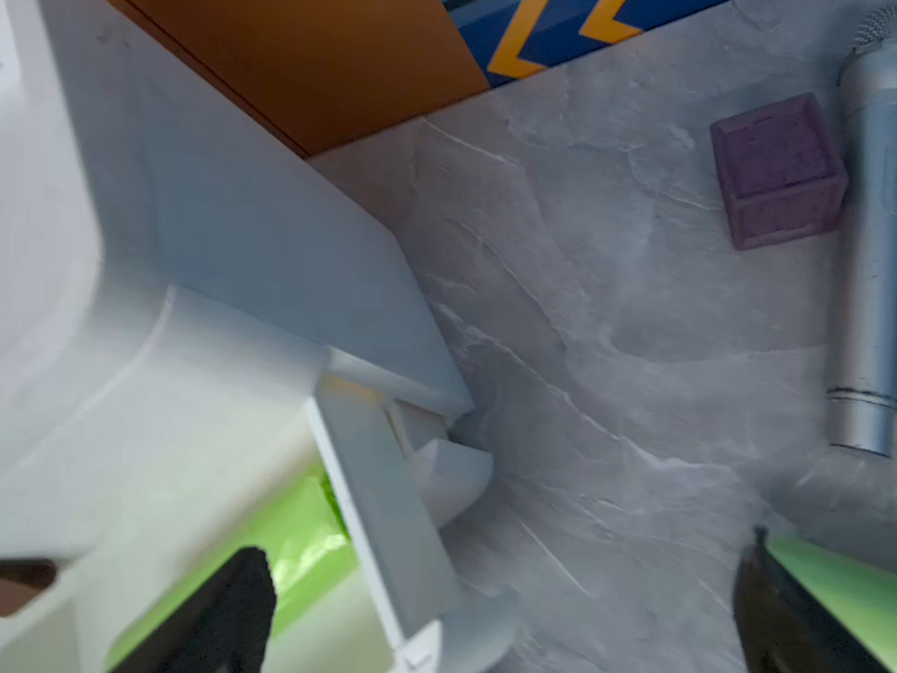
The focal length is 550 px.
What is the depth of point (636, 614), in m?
0.289
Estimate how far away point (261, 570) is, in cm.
9.4
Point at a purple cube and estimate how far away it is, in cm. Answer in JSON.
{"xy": [779, 171], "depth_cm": 29.1}
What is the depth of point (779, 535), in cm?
27.5
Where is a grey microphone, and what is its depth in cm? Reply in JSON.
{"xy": [879, 229], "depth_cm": 27.8}
